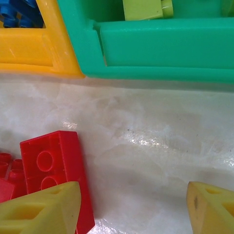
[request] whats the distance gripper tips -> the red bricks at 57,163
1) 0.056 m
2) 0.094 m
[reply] 1
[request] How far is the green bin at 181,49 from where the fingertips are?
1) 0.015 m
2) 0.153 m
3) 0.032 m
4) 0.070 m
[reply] 4
